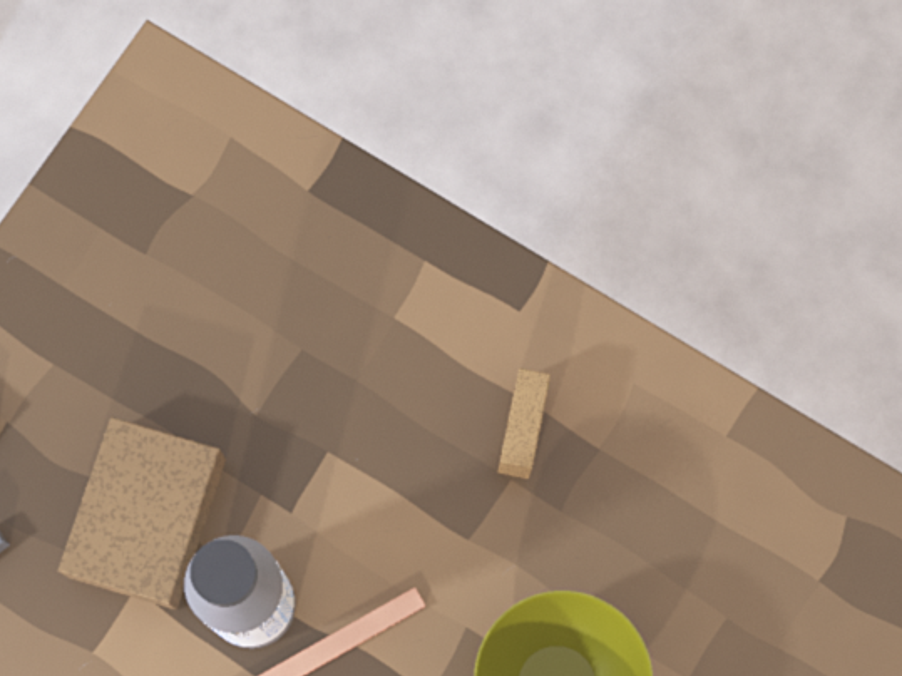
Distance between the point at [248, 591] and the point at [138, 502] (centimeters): 14 centimeters
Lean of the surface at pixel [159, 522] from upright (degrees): 90°
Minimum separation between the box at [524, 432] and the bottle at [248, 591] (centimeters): 13 centimeters
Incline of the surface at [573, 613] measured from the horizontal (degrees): 60°
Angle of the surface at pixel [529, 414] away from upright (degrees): 90°
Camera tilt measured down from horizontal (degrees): 75°
